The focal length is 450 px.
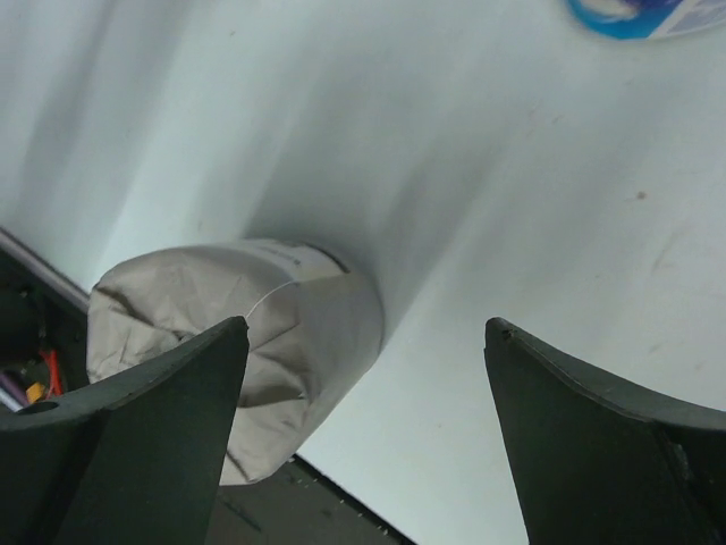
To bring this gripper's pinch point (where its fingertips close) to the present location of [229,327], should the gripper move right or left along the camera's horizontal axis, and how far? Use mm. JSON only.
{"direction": "left", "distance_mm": 39}

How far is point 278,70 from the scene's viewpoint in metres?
0.272

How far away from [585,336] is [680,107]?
125mm

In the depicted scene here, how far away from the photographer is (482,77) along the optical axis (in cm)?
23.9

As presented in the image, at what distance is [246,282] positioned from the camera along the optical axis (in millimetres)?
166

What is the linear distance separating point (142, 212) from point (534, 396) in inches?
11.71

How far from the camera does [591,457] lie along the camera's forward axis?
2.99 inches

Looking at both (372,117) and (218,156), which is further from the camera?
(218,156)

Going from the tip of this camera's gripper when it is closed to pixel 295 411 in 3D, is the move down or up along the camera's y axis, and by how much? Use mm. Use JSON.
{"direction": "down", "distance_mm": 34}

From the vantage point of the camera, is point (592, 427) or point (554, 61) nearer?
point (592, 427)

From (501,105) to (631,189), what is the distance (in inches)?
3.19

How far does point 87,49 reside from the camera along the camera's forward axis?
0.309 m

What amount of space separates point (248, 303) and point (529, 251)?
6.19 inches

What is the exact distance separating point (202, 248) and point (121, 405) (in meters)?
0.113

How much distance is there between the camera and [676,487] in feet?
0.184

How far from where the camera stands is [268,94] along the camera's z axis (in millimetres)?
275

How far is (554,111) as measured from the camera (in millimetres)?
231

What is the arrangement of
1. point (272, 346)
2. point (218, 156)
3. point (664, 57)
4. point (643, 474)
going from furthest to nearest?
point (218, 156) → point (664, 57) → point (272, 346) → point (643, 474)

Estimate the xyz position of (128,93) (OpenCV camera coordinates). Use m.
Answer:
(-0.165, -0.124, 0.304)

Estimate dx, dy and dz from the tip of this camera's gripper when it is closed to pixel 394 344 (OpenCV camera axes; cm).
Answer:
(1.9, 2.8, 12.1)

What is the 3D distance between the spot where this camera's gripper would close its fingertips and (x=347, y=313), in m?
0.064

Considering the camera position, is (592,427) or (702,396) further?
(702,396)

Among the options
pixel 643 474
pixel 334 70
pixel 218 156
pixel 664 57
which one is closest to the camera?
pixel 643 474

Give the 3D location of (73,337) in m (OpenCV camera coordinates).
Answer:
(-0.225, 0.051, 0.335)

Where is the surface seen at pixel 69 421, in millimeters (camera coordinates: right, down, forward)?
(-43, 22, 63)

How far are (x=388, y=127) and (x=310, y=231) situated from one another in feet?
0.258

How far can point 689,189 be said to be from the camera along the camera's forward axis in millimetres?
218
